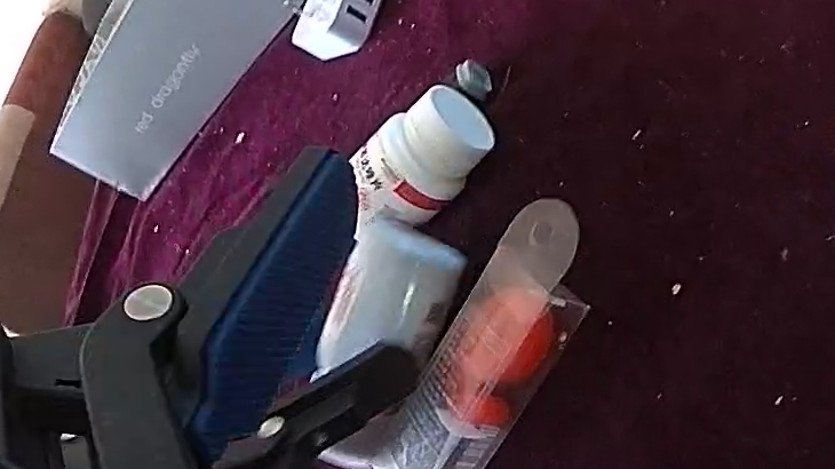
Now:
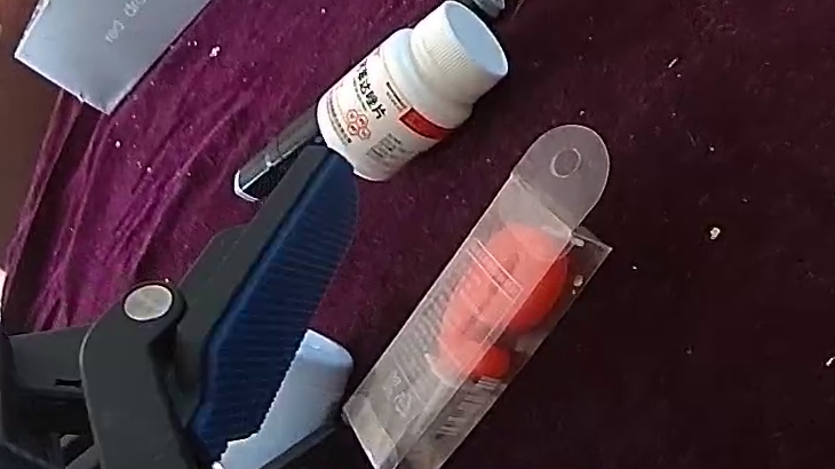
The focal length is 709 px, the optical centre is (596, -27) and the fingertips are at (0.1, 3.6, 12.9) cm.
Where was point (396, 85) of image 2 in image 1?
[390, 161]
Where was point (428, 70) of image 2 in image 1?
[418, 147]
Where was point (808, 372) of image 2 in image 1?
[763, 412]
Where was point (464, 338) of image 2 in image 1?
[465, 391]
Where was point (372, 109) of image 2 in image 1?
[371, 182]
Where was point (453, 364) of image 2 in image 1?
[457, 415]
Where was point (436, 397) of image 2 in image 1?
[446, 446]
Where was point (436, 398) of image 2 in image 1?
[446, 447]
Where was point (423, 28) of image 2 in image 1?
[414, 109]
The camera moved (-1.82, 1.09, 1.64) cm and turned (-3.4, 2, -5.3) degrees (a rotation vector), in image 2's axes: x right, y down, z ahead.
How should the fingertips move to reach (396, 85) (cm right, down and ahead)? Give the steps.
Same point in image 1: (390, 161)
Lens distortion: too large to triangulate
Estimated depth ≈ 18.8 cm
Right of the camera ≈ -5.5 cm
Down from the camera ≈ 3.1 cm
Offset = (right, down, depth) - fingertips = (-5.5, 3.1, 18.8) - (0.1, 3.6, 12.9) = (-5.6, -0.5, 5.9) cm
Between the fingers? no
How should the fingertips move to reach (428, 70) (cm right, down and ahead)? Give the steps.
Same point in image 1: (418, 147)
Lens distortion: too large to triangulate
Estimated depth ≈ 18.7 cm
Right of the camera = (x - centre x) · depth / focal length = (428 - 596) · 18.7 / 709 = -4.4 cm
Down from the camera = (y - centre y) · depth / focal length = (70 - (-27)) · 18.7 / 709 = 2.6 cm
Offset = (right, down, depth) - fingertips = (-4.4, 2.6, 18.7) - (0.1, 3.6, 12.9) = (-4.5, -1.0, 5.8) cm
Between the fingers? no
